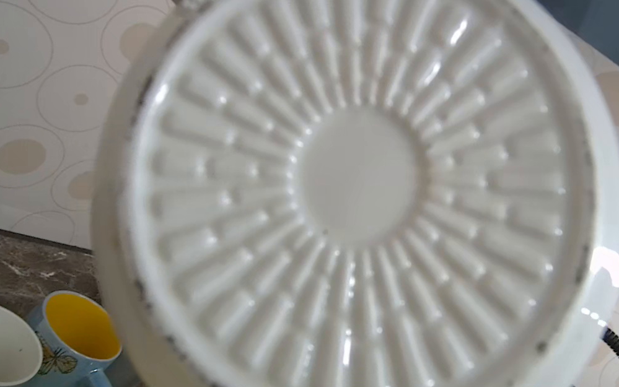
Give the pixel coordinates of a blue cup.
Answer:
(79, 339)

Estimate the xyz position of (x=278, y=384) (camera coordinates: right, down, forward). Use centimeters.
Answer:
(-0.4, 2.6, 6.0)

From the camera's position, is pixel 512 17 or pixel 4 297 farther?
pixel 4 297

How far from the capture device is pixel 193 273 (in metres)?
0.067

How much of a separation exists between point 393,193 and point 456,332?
2.3 cm

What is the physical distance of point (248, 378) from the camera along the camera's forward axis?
60 mm

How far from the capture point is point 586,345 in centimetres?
5.5

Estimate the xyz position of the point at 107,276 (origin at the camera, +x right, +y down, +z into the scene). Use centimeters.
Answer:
(-3.1, 1.2, 6.9)

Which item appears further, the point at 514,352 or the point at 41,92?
the point at 41,92

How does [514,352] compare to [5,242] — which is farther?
[5,242]

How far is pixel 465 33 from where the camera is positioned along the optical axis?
0.067 meters

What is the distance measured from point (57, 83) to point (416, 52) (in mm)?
644

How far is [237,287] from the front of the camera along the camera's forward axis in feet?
0.217

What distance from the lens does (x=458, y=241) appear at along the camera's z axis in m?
0.063

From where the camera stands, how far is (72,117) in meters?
0.645

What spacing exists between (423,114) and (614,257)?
1.40 inches

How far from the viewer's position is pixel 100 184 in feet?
0.236
